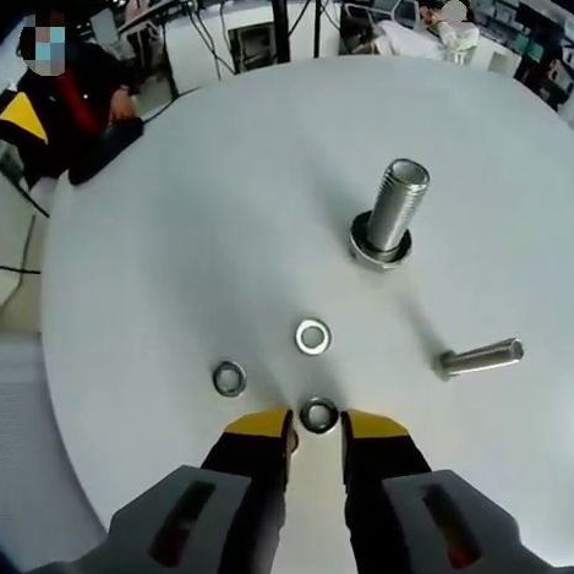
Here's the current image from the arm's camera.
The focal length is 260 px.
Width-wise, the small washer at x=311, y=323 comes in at eighteen millimetres.
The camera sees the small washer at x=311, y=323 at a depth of one hundred thirty-nine millimetres.
